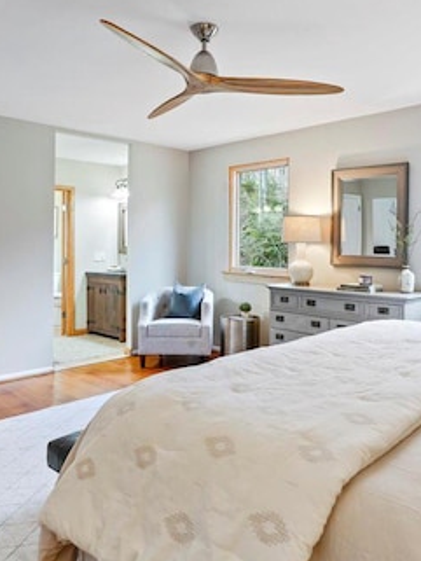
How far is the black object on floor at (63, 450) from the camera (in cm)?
208.0
